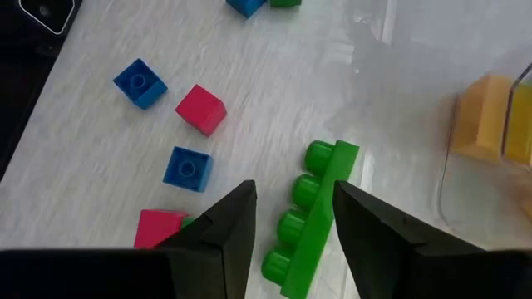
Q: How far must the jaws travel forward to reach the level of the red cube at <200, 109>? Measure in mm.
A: 129mm
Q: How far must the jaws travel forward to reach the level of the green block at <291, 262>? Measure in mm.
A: 66mm
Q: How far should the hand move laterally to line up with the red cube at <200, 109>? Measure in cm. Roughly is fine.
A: Left by 7cm
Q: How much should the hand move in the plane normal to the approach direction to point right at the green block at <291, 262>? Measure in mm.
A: Right by 8mm / down by 96mm
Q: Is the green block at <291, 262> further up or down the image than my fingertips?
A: Down
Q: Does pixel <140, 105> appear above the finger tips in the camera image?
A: Yes
